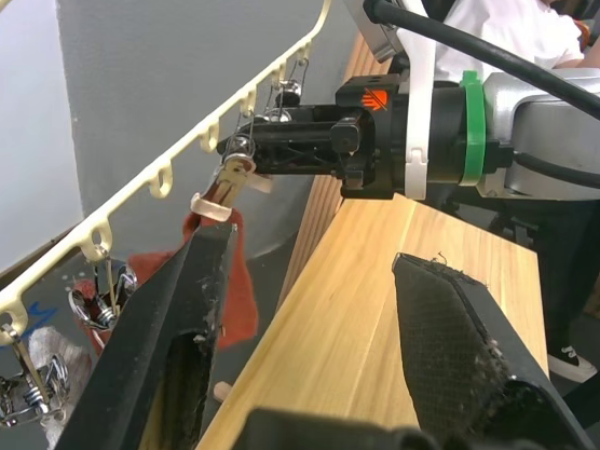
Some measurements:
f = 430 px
Q1. The spot at pixel [528, 172]: more than 9 centimetres from the lens or not? Return a boolean.
A1. true

Q2. The spot at pixel [296, 146]: more than 35 centimetres from the lens or not? Return a boolean.
A2. false

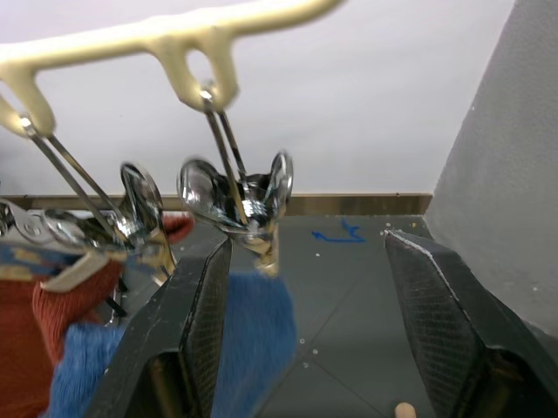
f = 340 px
Q3. The spot at pixel [351, 191]: more than 230 centimetres from the lens or not? Return a boolean.
A3. false

Q4. The spot at pixel [536, 158]: more than 28 centimetres from the lens or not? Return a boolean.
A4. true

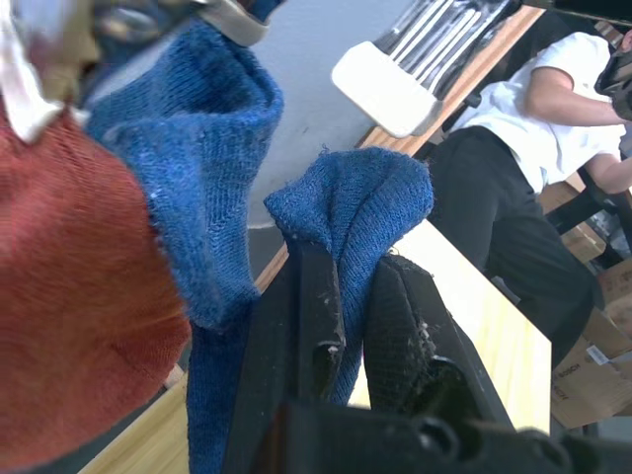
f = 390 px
Q5. The spot at pixel [492, 338]: more than 100 centimetres from the lens or not? Return a boolean.
A5. false

Q6. The spot at pixel [322, 276]: more than 20 centimetres from the lens or not? Return a boolean.
A6. false

